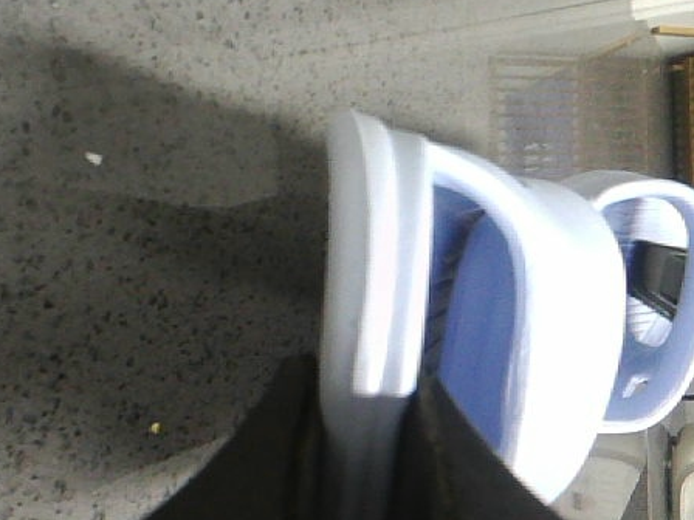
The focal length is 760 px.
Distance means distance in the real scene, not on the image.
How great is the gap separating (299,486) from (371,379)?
0.027 meters

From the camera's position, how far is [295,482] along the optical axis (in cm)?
8.4

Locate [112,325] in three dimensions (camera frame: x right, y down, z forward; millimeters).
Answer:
(-60, 17, 195)

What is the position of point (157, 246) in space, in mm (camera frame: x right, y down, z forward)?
(-52, -4, 211)

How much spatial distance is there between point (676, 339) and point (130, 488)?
10.58 inches

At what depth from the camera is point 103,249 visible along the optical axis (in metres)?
0.193

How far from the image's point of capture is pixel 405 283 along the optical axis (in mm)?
114

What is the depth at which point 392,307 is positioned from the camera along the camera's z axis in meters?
0.113

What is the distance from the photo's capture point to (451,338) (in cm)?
19.5

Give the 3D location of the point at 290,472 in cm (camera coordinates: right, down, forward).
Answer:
(-0.6, 2.4, 8.5)

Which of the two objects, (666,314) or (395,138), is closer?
(395,138)

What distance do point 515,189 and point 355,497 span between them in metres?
0.080

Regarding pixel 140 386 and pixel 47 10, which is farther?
pixel 140 386

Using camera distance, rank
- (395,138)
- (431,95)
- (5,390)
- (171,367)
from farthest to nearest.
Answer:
1. (431,95)
2. (171,367)
3. (5,390)
4. (395,138)

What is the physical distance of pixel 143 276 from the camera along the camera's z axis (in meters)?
0.205

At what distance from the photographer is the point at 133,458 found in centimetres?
20.1

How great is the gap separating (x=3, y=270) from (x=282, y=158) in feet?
0.395

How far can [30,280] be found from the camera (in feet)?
0.571

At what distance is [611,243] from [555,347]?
0.061 metres

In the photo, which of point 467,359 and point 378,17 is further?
point 378,17

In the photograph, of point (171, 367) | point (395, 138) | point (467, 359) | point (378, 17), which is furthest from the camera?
point (378, 17)

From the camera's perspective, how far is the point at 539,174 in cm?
61.9

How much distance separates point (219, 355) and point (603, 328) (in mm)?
112
